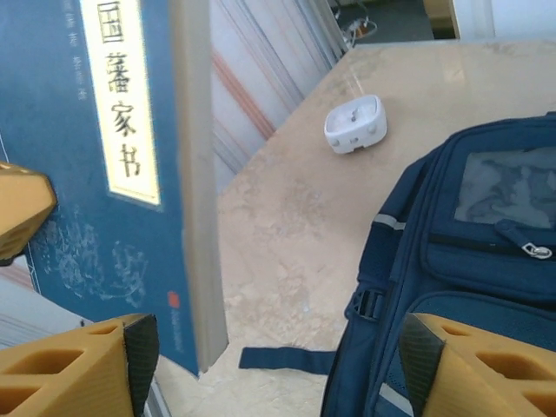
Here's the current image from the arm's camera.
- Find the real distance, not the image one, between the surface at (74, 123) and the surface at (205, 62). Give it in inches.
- About 2.5 in, straight-line.
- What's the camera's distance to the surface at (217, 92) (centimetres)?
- 66.5 cm or so.
